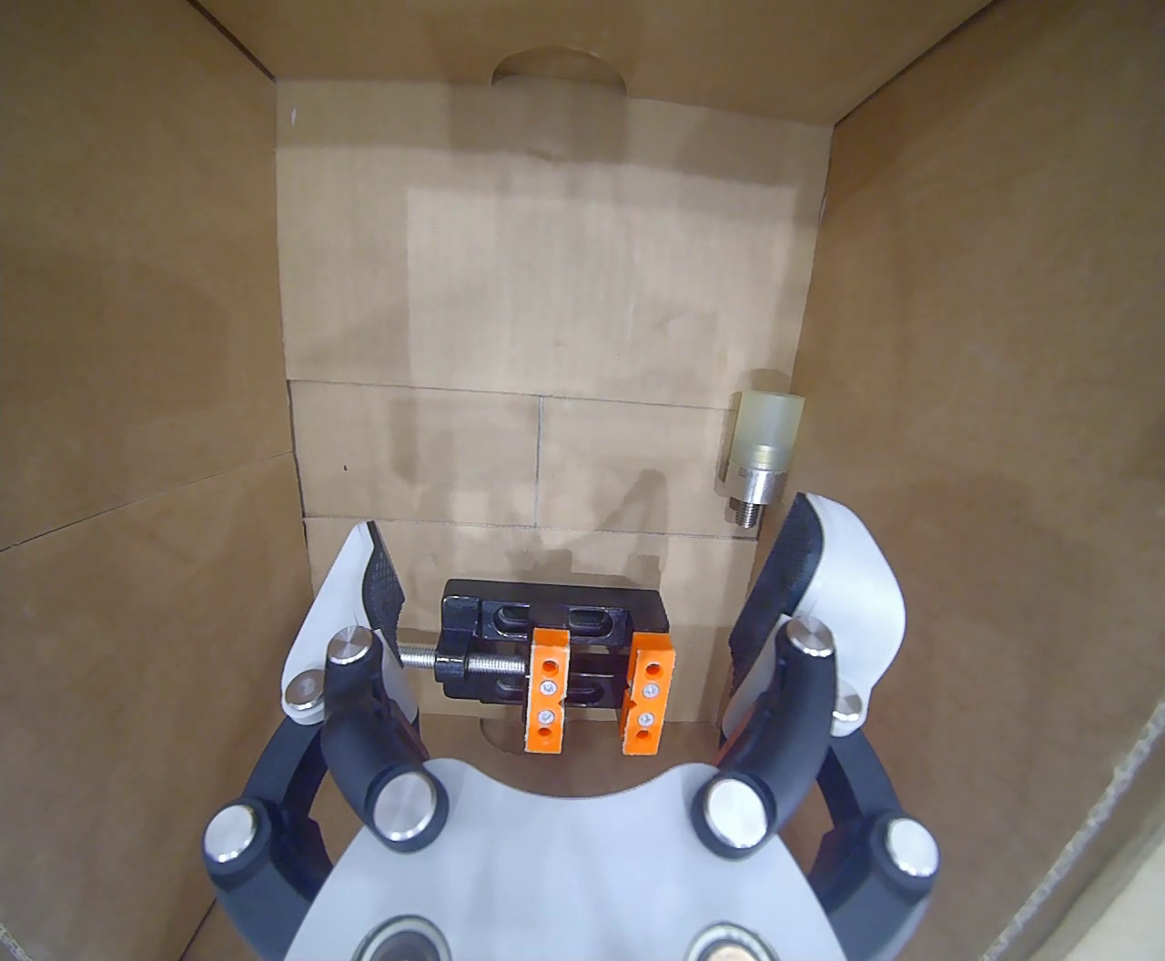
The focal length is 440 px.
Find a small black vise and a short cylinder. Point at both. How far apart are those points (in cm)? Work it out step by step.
Small black vise: pixel (556, 662), depth ≈ 17.9 cm
Short cylinder: pixel (763, 447), depth ≈ 18.4 cm
Difference in the image plane ≈ 12.2 cm
Depth difference = 18.4 − 17.9 = 0.5 cm
Straight-line distance = √(difference in the image plane² + depth difference²) = √(12.2² + 0.5²) = 12.2 cm
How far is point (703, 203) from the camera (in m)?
0.18
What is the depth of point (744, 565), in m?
0.23
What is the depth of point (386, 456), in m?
0.20
